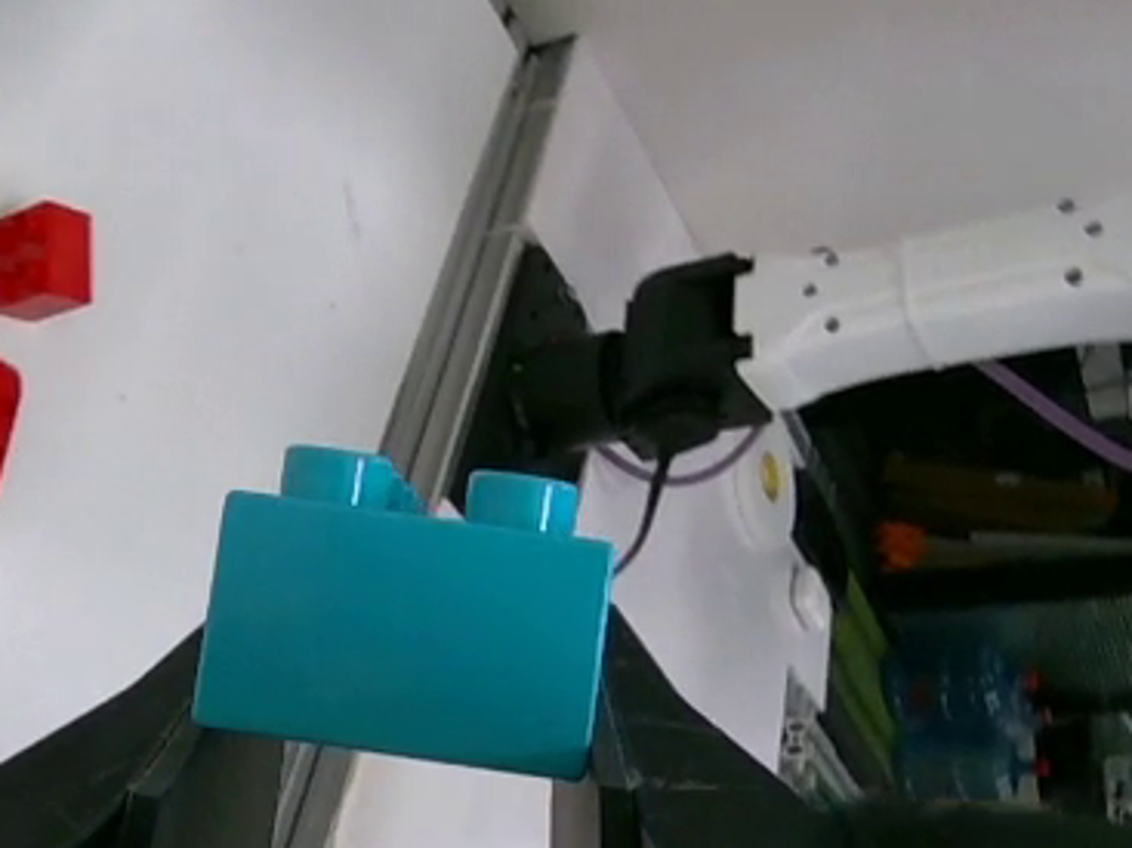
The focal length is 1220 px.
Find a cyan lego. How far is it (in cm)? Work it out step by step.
Position in the image: (384, 627)
Opposite edges: (215, 580), (602, 635)
Size in pixels = sqrt((602 - 215)^2 + (635 - 580)^2) = 391 px
Actual size: about 3.1 cm
Distance from the camera = focal length * actual size / size in pixels = 1220 * 3.1 / 391 = 9.7 cm
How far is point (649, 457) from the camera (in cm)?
64.2
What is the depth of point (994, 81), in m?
0.773
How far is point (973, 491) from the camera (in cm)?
393.1
